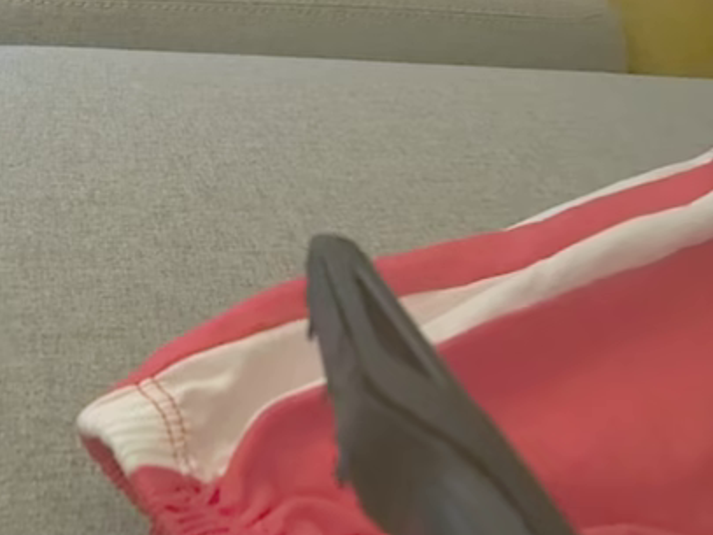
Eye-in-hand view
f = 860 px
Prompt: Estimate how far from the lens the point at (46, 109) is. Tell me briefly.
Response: From the lens, the point at (46, 109) is about 32.4 centimeters away.

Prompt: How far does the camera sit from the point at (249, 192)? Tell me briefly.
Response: The camera is separated from the point at (249, 192) by 30.4 centimeters.

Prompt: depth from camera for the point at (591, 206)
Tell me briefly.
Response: The range from the camera to the point at (591, 206) is 29.4 centimeters.

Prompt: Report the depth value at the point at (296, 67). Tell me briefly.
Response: The z-distance from the camera to the point at (296, 67) is 41.6 centimeters.

